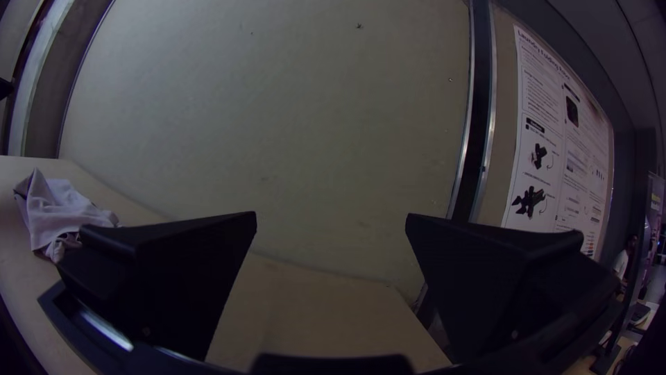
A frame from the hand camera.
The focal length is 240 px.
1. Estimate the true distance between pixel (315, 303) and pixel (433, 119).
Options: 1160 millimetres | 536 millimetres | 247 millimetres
536 millimetres
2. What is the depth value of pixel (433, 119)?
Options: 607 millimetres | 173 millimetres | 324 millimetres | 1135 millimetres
607 millimetres
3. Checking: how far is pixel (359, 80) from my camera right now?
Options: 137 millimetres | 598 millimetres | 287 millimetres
598 millimetres
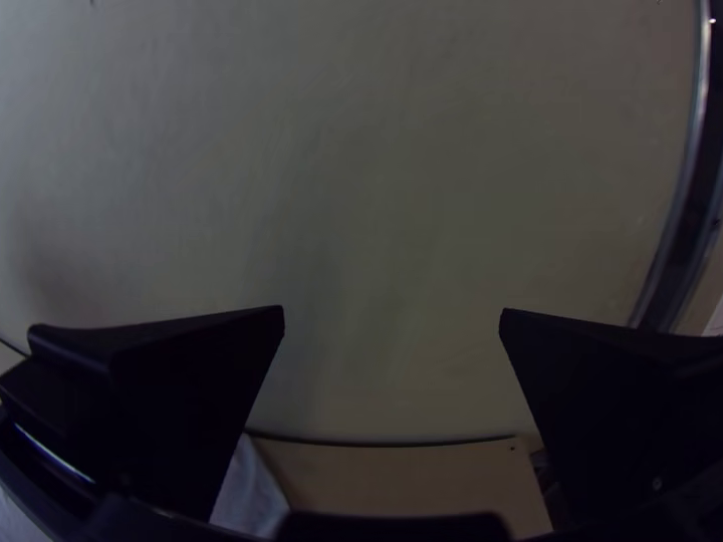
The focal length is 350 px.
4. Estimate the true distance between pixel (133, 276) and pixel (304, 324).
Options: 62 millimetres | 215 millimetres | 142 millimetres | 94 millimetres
215 millimetres
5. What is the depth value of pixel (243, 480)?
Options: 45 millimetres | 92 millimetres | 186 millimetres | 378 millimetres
378 millimetres
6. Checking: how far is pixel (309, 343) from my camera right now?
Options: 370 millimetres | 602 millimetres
370 millimetres
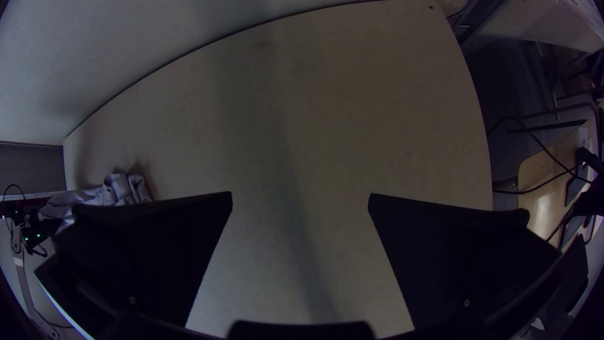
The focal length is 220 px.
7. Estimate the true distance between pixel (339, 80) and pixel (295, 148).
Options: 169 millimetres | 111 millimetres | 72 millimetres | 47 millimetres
111 millimetres
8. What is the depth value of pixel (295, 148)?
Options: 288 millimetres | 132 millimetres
288 millimetres
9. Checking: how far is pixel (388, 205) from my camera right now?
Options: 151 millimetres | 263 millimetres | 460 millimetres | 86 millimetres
86 millimetres
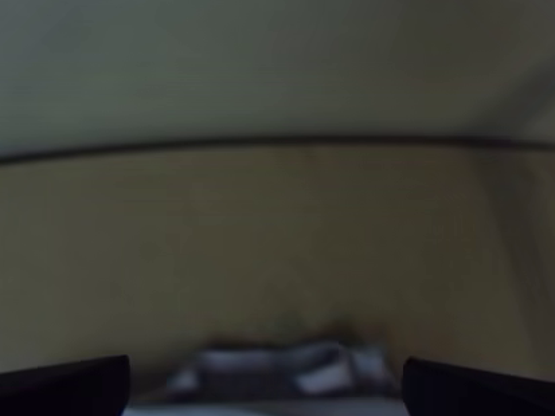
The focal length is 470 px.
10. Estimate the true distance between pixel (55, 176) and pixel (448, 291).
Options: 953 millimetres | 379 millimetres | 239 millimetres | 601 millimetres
379 millimetres
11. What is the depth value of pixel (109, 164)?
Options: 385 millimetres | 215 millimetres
385 millimetres
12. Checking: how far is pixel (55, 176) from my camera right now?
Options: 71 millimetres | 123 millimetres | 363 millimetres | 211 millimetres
363 millimetres
